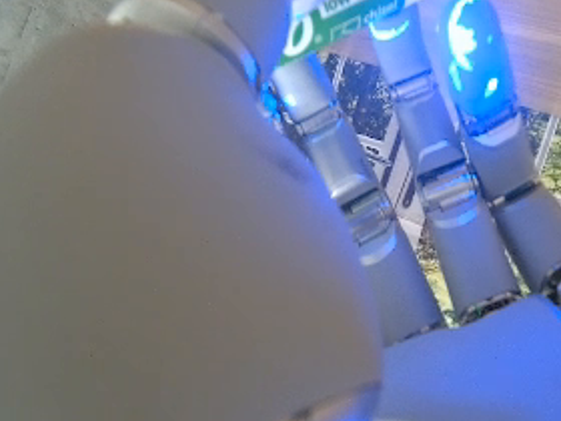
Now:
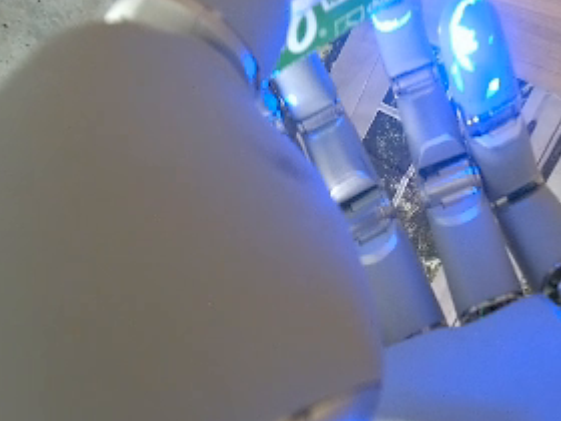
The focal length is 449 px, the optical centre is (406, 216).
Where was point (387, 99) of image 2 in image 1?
hidden
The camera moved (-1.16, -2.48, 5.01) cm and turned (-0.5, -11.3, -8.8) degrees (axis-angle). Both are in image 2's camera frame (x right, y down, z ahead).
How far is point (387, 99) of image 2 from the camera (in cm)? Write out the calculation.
In image 1: hidden, so can't triangulate
Depth by eye ≈ 70.2 cm
